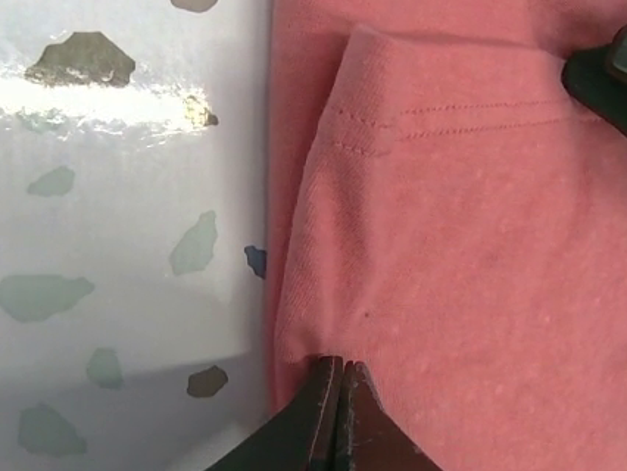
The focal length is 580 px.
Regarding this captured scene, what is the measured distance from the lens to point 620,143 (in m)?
0.21

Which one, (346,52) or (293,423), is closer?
(293,423)

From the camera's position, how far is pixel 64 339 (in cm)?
11.9

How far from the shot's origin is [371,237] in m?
0.14

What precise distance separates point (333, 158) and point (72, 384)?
2.88 inches

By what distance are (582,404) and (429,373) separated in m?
0.09

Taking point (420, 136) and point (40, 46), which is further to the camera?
point (420, 136)

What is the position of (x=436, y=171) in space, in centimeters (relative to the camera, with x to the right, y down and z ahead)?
(3.4, -1.7, 15.6)

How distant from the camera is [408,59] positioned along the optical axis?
136 mm

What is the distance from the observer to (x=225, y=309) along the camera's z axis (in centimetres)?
13.9

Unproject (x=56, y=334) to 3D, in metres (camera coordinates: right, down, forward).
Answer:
(-0.051, 0.020, 0.119)

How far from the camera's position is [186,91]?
0.13 m

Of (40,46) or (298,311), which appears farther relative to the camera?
(298,311)

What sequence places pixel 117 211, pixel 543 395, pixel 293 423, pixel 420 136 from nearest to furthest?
1. pixel 293 423
2. pixel 117 211
3. pixel 420 136
4. pixel 543 395

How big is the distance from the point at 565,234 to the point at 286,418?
139mm

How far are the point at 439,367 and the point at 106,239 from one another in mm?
101

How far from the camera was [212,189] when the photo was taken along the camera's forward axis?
134mm

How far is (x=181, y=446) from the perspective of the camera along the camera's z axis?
137mm

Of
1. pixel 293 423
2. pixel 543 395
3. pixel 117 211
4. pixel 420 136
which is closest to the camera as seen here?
pixel 293 423

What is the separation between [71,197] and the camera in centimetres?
11.7

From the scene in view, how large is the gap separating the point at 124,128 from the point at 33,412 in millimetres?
60

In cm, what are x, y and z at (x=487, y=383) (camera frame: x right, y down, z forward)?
(5.7, 4.9, 18.2)

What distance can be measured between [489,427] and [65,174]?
0.482ft
